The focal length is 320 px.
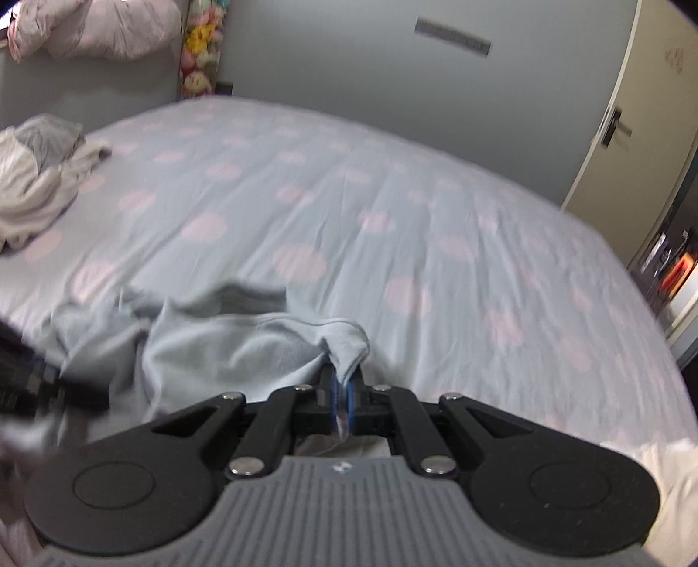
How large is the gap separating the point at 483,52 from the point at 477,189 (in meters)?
1.164

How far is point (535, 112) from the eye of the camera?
4.461ft

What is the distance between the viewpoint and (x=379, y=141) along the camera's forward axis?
92.7cm

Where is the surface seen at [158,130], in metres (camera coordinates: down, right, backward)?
(-0.431, -0.497, -0.679)

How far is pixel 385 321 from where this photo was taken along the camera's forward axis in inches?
14.54

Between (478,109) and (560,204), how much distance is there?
2.427 ft

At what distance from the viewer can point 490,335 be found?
0.392 metres

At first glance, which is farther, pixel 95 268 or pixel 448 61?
pixel 448 61

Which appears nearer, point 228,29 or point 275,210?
point 275,210

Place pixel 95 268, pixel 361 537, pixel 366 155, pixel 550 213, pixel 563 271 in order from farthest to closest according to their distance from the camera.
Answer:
pixel 550 213 > pixel 366 155 > pixel 563 271 > pixel 95 268 > pixel 361 537

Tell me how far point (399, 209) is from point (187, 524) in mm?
599

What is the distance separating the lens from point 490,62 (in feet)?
4.238

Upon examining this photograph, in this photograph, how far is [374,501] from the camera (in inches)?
1.83

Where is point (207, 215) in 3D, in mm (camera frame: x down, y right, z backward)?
(-113, -202, -439)

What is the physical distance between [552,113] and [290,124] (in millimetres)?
1466

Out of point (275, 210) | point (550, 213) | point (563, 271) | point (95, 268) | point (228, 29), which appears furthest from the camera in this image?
point (228, 29)

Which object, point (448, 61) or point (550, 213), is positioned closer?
point (550, 213)

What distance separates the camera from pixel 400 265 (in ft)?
1.485

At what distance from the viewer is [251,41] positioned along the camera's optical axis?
1.527 metres

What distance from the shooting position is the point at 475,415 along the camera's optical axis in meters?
0.077

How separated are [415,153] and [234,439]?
99.1 cm

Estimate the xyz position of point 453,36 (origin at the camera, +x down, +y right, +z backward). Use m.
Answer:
(-1.370, 0.576, -1.269)

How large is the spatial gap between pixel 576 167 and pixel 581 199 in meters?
0.188
